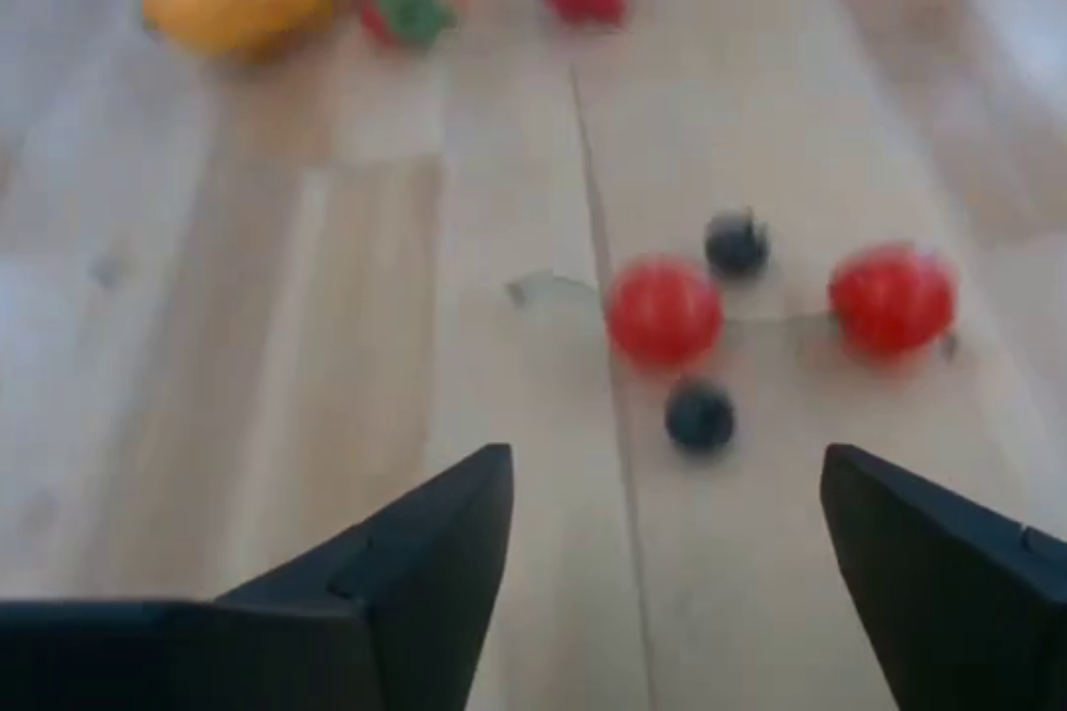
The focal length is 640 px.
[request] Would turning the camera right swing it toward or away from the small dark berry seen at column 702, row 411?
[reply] toward
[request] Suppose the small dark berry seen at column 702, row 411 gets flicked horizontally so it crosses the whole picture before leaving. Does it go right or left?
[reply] left
